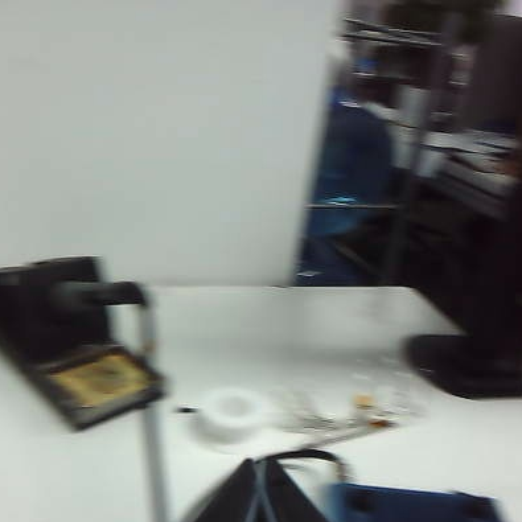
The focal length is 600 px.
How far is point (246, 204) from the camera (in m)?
0.647
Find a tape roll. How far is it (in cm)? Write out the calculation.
Location: (233, 412)
Endpoints: (197, 414), (266, 414)
Apparent size = 266 - 197 = 69 px
Actual size: about 4.7 cm
Distance from the camera = focal length * actual size / apparent size = 600 * 4.7 / 69 = 40.9 cm
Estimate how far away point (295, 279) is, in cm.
70.7
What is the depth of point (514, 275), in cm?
49.3
